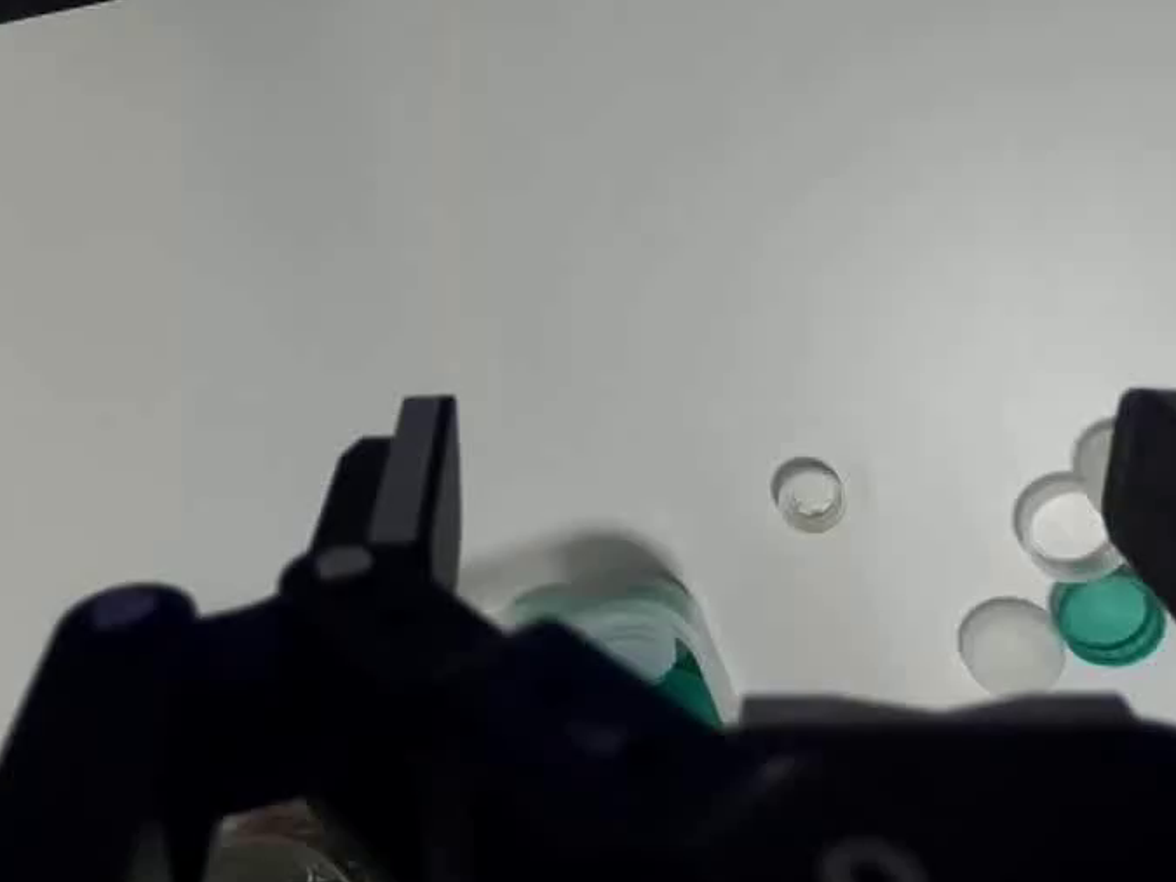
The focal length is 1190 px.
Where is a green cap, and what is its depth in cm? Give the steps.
Position in the image: (1110, 619)
Edge pixels: (1097, 577), (1121, 666)
Span in pixels = √((1121 − 1097)² + (666 − 577)²) = 92 px
Real span ≈ 4.0 cm
Depth = focal length × real span ÷ span in pixels = 1190 × 4.0 ÷ 92 = 51.7 cm
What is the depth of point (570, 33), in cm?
46.5
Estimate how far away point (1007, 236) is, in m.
0.457
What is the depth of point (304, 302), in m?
0.510
